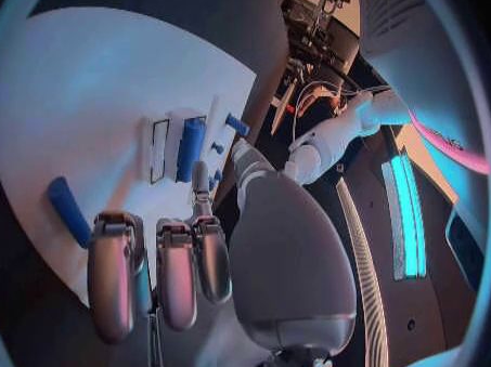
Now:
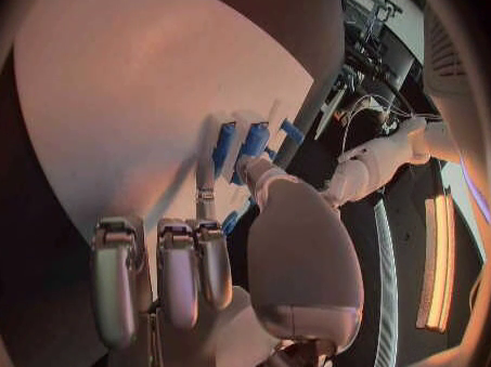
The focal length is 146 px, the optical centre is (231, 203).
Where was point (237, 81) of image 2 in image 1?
[169, 82]
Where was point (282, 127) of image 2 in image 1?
[227, 122]
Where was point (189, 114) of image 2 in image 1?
[124, 118]
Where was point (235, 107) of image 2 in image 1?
[170, 106]
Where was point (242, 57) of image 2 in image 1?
[171, 59]
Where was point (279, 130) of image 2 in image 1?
[224, 126]
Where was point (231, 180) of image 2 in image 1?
[177, 178]
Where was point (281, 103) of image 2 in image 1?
[220, 98]
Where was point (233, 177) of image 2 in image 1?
[178, 175]
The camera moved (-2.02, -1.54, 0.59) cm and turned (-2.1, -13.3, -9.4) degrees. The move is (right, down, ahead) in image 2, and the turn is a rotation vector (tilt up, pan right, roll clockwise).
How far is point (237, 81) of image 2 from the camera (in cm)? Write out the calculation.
Same point in image 1: (169, 82)
Lens distortion: too large to triangulate
Depth by eye ≈ 10.6 cm
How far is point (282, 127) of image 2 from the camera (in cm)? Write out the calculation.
Same point in image 1: (227, 122)
Lens distortion: too large to triangulate
Depth by eye ≈ 23.2 cm
